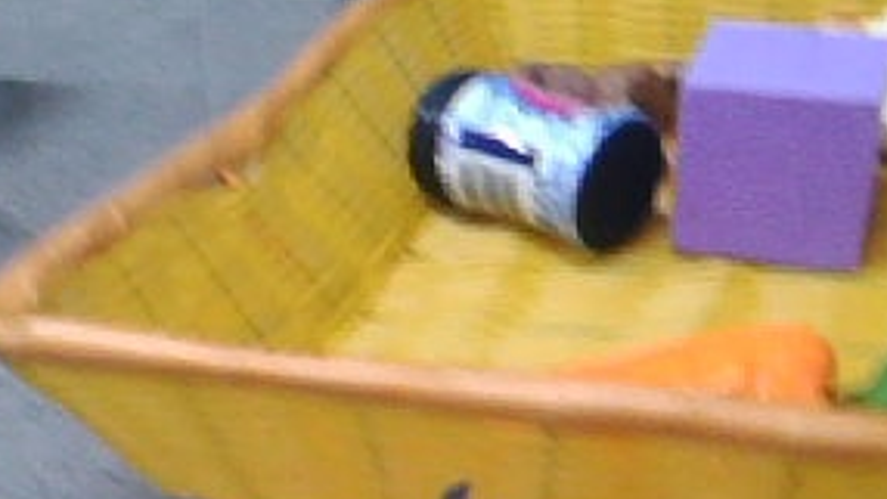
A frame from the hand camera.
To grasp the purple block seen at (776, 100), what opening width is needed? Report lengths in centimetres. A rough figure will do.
~6 centimetres
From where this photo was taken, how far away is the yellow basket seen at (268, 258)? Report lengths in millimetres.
~448 millimetres
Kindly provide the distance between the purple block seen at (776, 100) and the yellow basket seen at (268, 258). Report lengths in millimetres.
~159 millimetres
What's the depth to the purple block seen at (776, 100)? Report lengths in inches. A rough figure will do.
~18 inches
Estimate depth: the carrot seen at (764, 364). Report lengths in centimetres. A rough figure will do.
~35 centimetres
